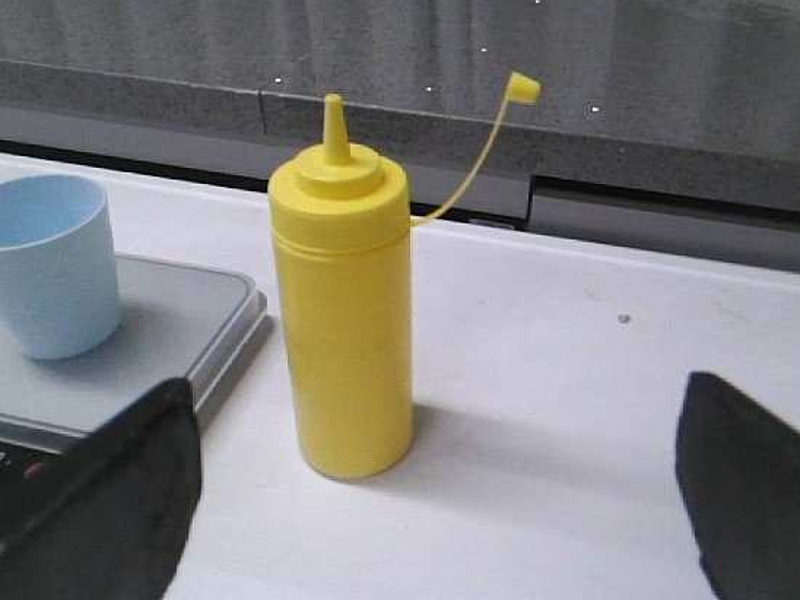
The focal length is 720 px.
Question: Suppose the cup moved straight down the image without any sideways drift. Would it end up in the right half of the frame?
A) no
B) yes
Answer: A) no

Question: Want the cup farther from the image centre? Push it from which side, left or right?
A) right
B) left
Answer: A) right

